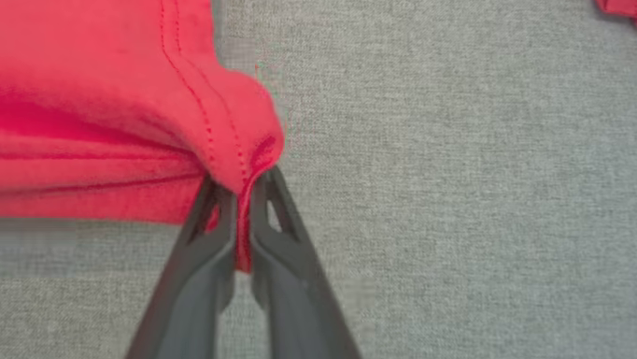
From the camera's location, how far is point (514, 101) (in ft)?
0.668

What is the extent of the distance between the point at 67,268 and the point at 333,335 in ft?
0.442

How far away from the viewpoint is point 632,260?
20.3 centimetres

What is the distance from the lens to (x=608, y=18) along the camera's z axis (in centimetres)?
22.1

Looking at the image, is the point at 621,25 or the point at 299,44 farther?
the point at 621,25

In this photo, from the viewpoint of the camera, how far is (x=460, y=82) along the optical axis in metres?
0.200

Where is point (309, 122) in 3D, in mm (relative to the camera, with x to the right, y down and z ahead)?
(-4, -23, 185)

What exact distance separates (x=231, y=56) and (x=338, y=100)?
47 millimetres

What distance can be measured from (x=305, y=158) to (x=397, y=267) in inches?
2.07

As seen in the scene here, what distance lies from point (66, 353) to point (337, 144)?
12.8 centimetres

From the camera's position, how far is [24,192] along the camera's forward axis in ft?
0.453

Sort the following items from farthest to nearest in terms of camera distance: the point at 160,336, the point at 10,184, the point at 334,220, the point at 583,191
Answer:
the point at 583,191, the point at 334,220, the point at 10,184, the point at 160,336

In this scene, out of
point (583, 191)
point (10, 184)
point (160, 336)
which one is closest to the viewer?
point (160, 336)

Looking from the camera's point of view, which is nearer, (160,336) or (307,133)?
(160,336)

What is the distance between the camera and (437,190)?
0.191m

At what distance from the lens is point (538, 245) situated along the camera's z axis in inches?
7.73

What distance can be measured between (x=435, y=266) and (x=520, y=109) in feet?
0.241

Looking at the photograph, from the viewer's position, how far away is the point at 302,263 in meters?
0.077

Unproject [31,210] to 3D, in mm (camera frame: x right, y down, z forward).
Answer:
(-98, 12, 145)

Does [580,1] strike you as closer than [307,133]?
No

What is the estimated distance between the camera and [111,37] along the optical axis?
0.144 metres

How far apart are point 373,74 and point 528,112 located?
64mm

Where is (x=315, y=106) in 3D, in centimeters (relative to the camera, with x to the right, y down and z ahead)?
(-0.1, -2.9, 18.6)
